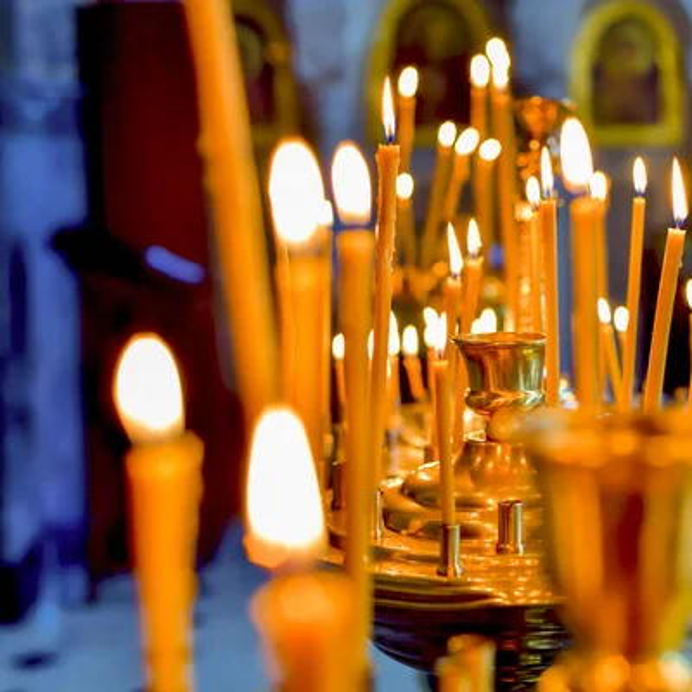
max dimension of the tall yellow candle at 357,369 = 6.8 inches
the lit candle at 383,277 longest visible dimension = 7.6 inches
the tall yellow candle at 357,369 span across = 0.3 inches
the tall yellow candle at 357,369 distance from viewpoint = 24.0 inches
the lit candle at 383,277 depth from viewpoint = 32.7 inches
